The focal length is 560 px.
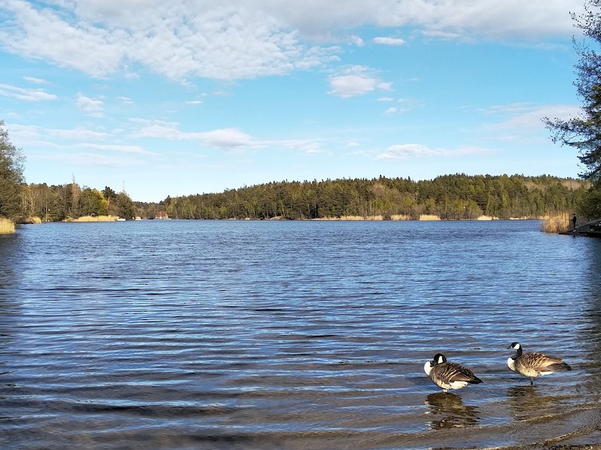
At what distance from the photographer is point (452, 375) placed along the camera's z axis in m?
8.31

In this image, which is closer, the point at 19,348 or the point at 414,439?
the point at 414,439

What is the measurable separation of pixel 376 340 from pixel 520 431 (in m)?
5.82

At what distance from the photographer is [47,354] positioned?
11315 millimetres

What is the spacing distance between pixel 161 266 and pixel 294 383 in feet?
76.7

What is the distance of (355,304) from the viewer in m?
18.0

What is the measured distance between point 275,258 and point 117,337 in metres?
24.8

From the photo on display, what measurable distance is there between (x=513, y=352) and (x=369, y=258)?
25.6 meters

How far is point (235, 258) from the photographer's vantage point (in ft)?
120

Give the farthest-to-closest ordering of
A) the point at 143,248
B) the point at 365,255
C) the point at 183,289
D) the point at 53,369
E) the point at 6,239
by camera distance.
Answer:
1. the point at 6,239
2. the point at 143,248
3. the point at 365,255
4. the point at 183,289
5. the point at 53,369

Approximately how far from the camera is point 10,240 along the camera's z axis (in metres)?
56.0

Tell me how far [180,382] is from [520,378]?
5.76 m

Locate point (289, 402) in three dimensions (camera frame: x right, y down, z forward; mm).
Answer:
(-156, 2623, 8272)

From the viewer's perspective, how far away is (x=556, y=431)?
6.90 meters

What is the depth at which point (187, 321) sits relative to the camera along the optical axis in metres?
14.8

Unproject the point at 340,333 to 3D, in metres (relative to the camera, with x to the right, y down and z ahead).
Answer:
(0.96, 2.61, 13.49)

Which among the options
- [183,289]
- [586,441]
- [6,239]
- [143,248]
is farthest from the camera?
[6,239]

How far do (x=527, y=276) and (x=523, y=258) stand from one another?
36.5 ft

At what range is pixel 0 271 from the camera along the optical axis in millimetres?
26601

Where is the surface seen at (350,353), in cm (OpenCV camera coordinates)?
(101, 262, 1141)

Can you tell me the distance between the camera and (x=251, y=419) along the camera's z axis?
296 inches

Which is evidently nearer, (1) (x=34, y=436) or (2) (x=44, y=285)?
(1) (x=34, y=436)
